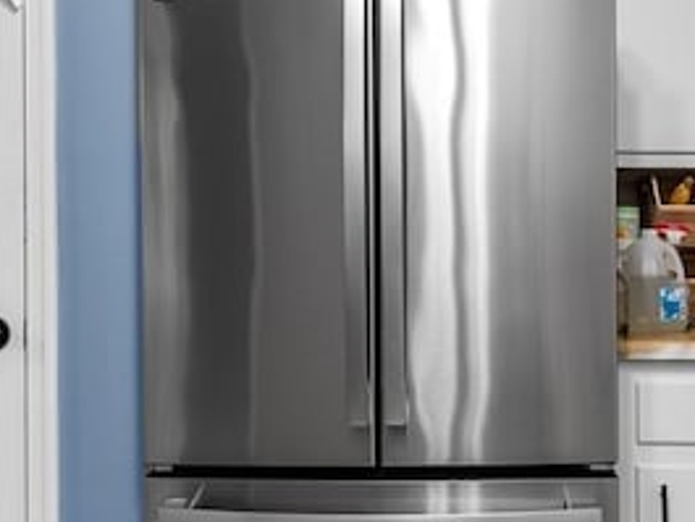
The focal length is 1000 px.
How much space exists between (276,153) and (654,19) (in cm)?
115

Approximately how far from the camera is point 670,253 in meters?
2.33

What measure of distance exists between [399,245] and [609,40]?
53cm

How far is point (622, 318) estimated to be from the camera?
7.72 ft

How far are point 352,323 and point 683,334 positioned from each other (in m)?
0.85

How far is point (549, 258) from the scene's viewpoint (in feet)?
5.82

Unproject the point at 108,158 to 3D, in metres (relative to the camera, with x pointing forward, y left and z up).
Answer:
(1.90, 0.45, 0.19)

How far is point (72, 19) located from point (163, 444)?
810 millimetres

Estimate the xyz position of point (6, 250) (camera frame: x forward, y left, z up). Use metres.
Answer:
(1.91, 0.64, 0.02)

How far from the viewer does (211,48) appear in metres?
1.80

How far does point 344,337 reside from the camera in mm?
1770

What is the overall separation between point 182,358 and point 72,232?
331mm

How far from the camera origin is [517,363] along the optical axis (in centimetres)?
178

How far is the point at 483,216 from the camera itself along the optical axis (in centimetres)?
177

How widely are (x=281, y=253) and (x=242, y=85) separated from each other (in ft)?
1.01

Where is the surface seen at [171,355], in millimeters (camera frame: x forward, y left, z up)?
(1816, 314, -170)

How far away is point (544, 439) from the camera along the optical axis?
70.4 inches

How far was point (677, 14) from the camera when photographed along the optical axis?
95.0 inches
